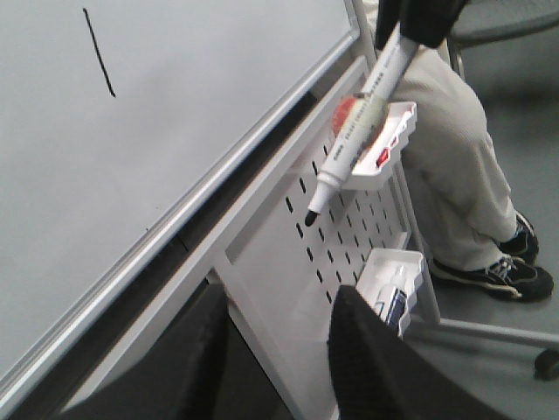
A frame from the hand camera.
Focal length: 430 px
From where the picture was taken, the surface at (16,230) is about 10.5 in away.
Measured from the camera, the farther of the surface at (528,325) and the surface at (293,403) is the surface at (528,325).
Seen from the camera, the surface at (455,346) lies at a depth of 43.5 in.
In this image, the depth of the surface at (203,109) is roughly 15.7 in.
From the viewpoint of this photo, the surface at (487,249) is 46.3 in away.
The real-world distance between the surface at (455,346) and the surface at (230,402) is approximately 33.0 in.
